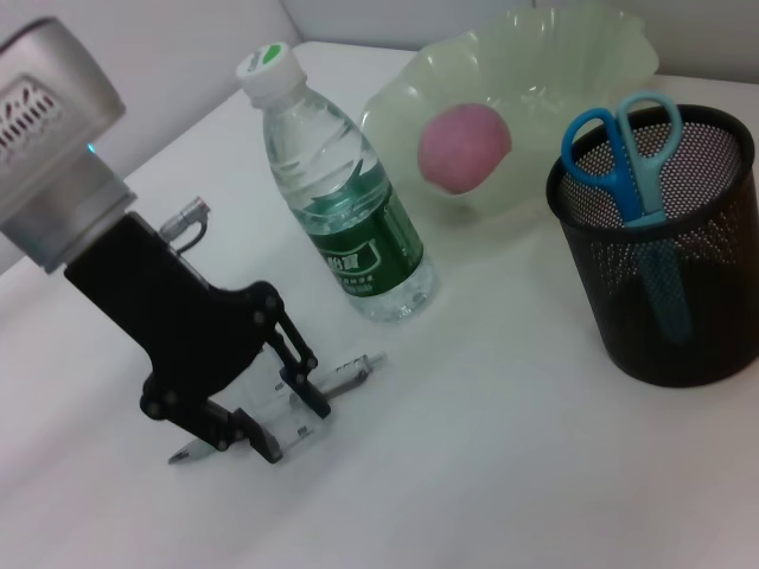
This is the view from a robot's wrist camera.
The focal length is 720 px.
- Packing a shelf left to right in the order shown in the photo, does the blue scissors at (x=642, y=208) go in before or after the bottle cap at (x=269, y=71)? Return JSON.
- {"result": "after"}
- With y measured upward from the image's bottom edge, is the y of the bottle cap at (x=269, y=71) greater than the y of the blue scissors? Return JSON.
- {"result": "yes"}
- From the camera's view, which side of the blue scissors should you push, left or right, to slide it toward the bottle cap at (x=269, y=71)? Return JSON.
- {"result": "right"}
